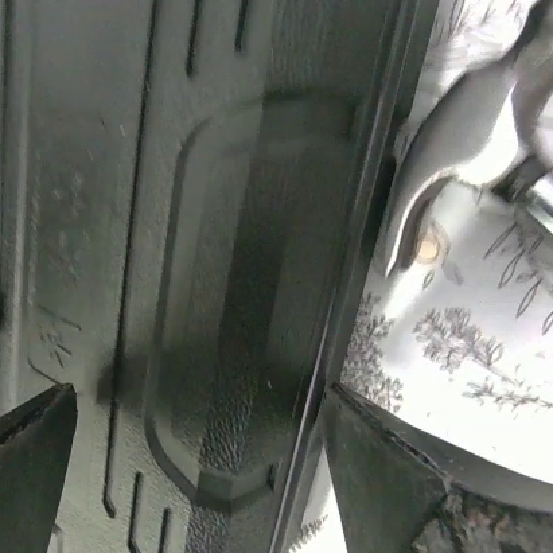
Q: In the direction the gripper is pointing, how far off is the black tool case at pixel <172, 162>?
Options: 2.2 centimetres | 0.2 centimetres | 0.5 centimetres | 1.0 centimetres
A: 2.2 centimetres
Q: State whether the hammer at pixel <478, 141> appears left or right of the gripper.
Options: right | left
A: right
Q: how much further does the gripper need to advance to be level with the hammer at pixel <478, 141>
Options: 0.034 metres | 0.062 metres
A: 0.034 metres
